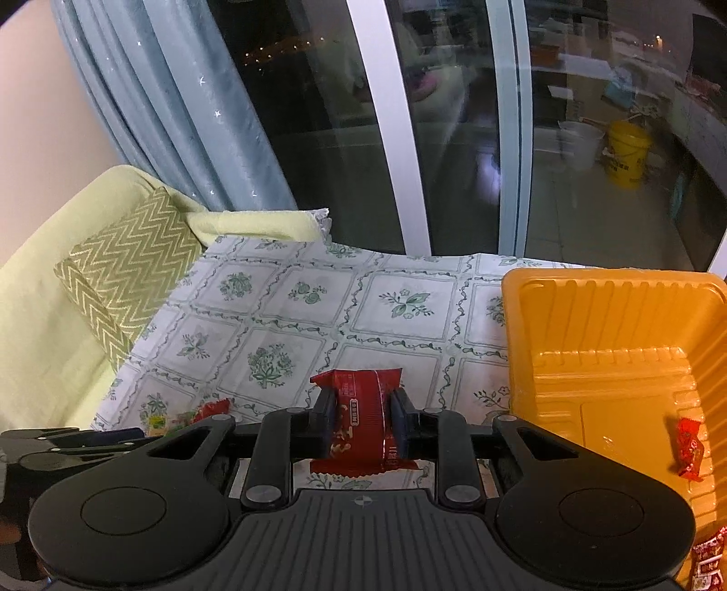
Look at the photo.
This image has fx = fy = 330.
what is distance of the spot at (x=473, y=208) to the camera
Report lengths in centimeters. ~103.4 cm
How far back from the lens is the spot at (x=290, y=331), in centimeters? ~32.1 cm
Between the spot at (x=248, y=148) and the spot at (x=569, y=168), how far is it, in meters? ~1.970 m
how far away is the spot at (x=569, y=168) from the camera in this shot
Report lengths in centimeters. ~176.8 cm
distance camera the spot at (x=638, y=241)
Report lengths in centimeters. ~127.2 cm
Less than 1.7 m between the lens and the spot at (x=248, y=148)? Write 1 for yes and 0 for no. 1
